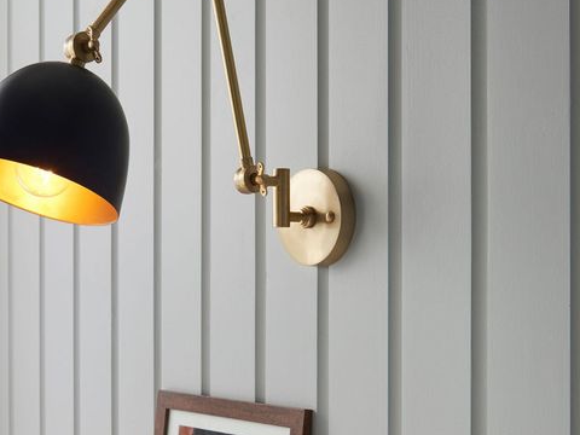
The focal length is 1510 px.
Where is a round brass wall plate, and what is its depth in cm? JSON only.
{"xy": [320, 233], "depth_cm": 171.9}
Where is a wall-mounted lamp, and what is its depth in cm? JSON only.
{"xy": [87, 129], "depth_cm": 162.2}
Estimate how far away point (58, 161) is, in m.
1.601
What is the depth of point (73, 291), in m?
2.231
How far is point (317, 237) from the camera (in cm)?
172.5
